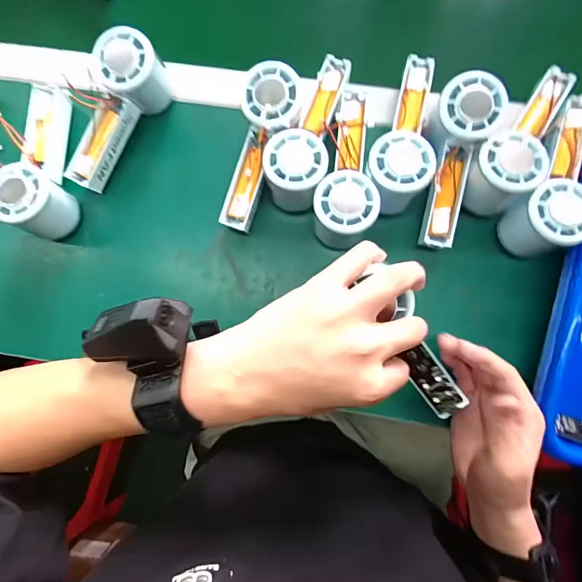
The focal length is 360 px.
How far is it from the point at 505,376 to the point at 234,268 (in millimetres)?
263

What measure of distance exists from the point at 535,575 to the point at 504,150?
0.350 metres

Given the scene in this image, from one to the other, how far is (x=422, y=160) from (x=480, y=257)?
0.439ft

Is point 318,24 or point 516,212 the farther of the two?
point 318,24

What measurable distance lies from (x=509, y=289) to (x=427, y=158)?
0.161 meters

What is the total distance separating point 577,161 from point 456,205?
0.381 ft

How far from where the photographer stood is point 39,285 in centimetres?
39.4

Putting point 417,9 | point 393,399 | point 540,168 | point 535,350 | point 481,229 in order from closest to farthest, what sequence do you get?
1. point 540,168
2. point 535,350
3. point 481,229
4. point 393,399
5. point 417,9

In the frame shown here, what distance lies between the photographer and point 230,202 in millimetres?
351

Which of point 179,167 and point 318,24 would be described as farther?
point 318,24

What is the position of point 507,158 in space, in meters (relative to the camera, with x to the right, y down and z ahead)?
(0.186, -0.114, 0.313)

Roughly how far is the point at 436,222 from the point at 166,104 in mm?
303

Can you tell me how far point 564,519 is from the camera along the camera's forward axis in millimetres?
503

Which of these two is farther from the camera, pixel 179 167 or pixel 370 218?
pixel 179 167

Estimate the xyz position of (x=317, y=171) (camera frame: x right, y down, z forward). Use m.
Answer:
(0.023, -0.106, 0.322)

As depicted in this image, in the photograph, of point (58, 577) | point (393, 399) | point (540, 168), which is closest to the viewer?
point (58, 577)

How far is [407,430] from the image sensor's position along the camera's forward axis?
44.3cm

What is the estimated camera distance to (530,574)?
0.961 feet

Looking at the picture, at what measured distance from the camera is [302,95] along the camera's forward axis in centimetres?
33.2

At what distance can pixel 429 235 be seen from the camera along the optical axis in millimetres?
345

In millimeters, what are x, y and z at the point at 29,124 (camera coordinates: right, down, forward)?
(-262, -167, 365)

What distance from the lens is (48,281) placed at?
392 millimetres

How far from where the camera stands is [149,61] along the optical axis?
337 millimetres
